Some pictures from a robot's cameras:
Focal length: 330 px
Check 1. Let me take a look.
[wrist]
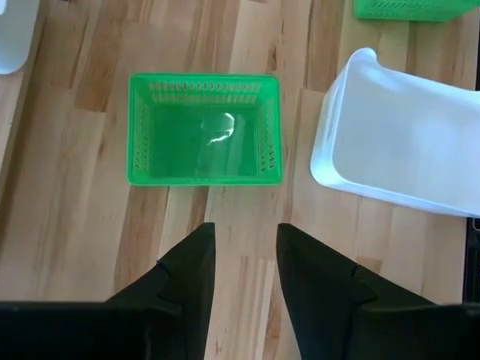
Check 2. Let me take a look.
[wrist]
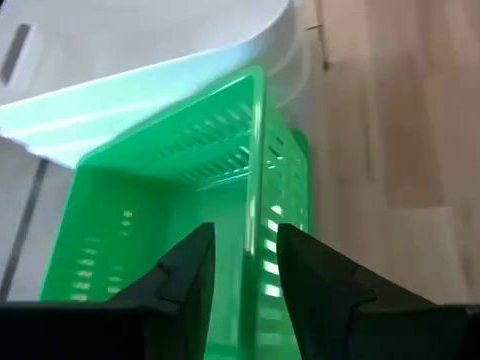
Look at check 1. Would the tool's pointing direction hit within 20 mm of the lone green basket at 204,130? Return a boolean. false
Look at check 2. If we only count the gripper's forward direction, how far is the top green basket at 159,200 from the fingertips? 138 mm
